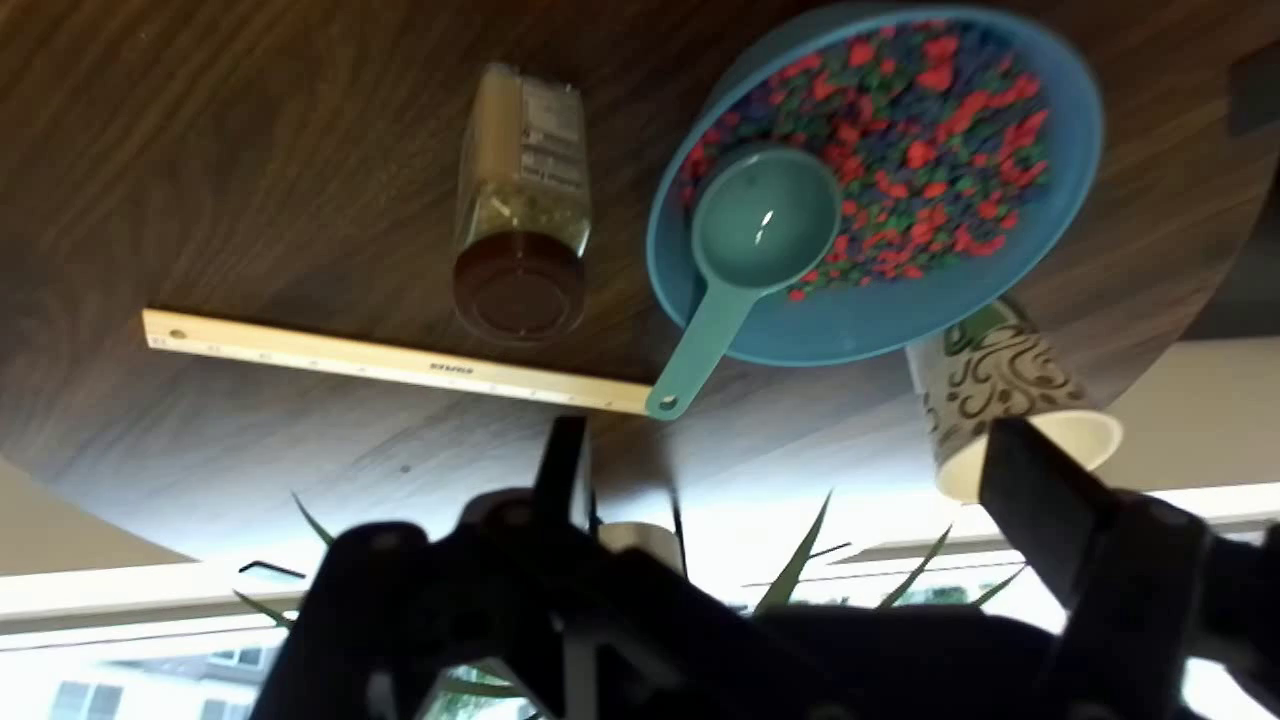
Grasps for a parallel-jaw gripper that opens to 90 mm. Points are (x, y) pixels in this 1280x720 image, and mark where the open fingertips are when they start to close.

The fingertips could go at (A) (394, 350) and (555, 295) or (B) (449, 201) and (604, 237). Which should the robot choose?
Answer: B

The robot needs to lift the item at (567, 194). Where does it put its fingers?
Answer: [[421, 235], [621, 239]]

